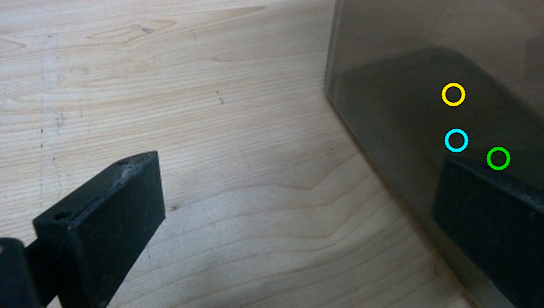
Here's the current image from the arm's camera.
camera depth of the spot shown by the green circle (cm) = 7.8
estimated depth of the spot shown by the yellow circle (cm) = 8.3
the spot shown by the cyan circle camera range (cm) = 8.8
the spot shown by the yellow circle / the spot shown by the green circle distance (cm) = 2.2
